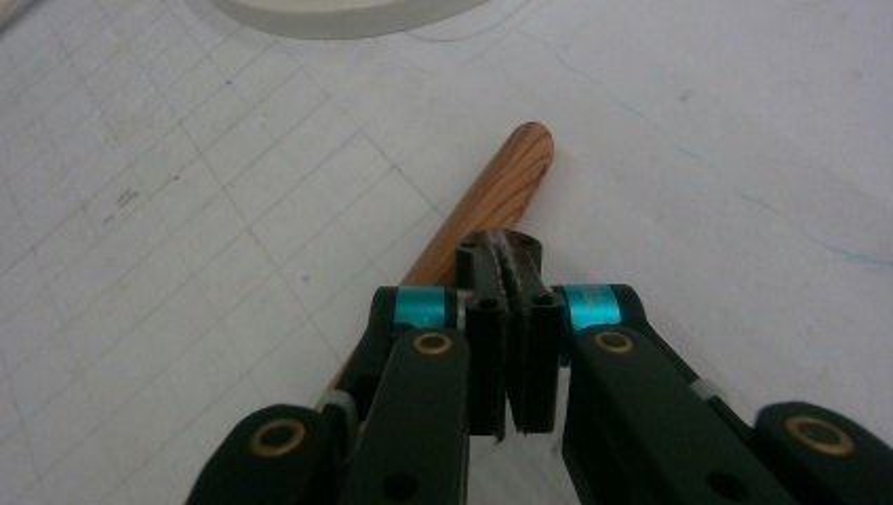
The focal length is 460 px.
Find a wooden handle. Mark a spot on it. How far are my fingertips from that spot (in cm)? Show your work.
Where the fingertips would meet: pixel (483, 278), depth: about 11.2 cm
Wooden handle: pixel (491, 207), depth: about 10.1 cm
Forward = object depth - fingertip depth = 10.1 - 11.2 = -1.1 cm
Right of the fingertips: about 0.1 cm
Down from the fingertips: about -1.6 cm
Straight-line distance = sqrt(forward^2 + right^2 + down^2) = sqrt((-1.1)^2 + 0.1^2 + (-1.6)^2) = 1.9 cm
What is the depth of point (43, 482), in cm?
13.5
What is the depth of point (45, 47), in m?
0.205
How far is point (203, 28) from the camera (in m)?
0.183
